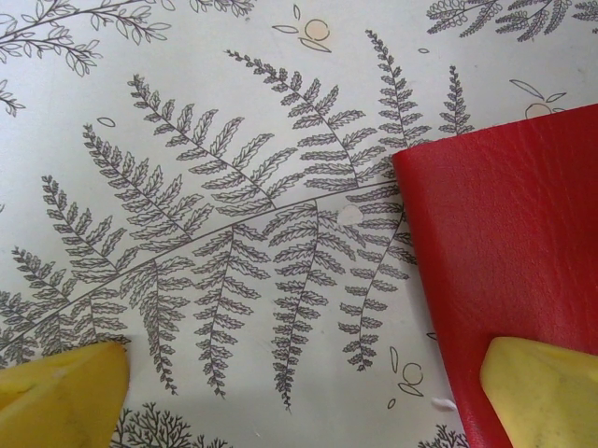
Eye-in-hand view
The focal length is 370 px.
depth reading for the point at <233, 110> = 0.106 m
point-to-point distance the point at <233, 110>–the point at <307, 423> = 0.090 m
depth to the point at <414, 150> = 0.097 m
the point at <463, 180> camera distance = 0.096 m
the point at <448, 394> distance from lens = 0.100 m
